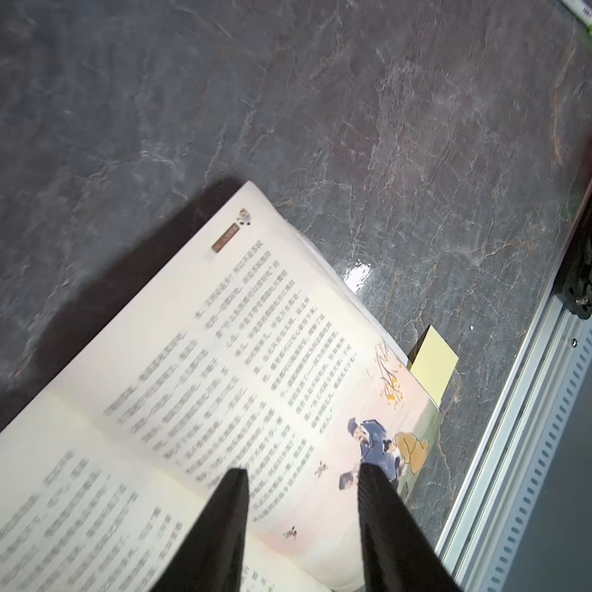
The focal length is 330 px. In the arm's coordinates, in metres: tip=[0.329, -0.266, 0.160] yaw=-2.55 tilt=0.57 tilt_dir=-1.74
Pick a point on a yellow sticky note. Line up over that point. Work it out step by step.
Yellow sticky note: pixel (433, 364)
Spot straight below the gripper: (226, 369)
Offset right in the image: about 0.197 m
Offset up in the image: about -0.026 m
Image right, in the arm's axes = (cos(yaw), sin(yaw)) = (cos(-2.55), sin(-2.55)) = (-0.830, -0.558)
Image up, in the arm's axes = (-sin(yaw), cos(yaw)) = (0.558, -0.830)
Move = offset right * image right + offset up * image up = 0.197 * (-0.830, -0.558) + (-0.026) * (0.558, -0.830) = (-0.178, -0.088) m
New position = tip + move = (0.329, -0.266) + (-0.178, -0.088) = (0.151, -0.354) m
Distance to move = sqrt((-0.178)^2 + (-0.088)^2) = 0.199 m
Lined up to begin with (within 0.02 m)? 0.199 >= 0.02, so no
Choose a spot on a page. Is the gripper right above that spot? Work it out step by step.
Page: pixel (233, 371)
Spot straight below the gripper: (226, 369)
Offset right in the image: about 0.005 m
Offset up in the image: about -0.002 m
Image right, in the arm's axes = (cos(yaw), sin(yaw)) = (cos(-2.55), sin(-2.55)) = (-0.830, -0.558)
Image up, in the arm's axes = (-sin(yaw), cos(yaw)) = (0.558, -0.830)
Move = offset right * image right + offset up * image up = 0.005 * (-0.830, -0.558) + (-0.002) * (0.558, -0.830) = (-0.005, -0.001) m
New position = tip + move = (0.329, -0.266) + (-0.005, -0.001) = (0.324, -0.267) m
Distance to move = sqrt((-0.005)^2 + (-0.001)^2) = 0.005 m
Lined up (within 0.02 m)? 0.005 < 0.02, so yes
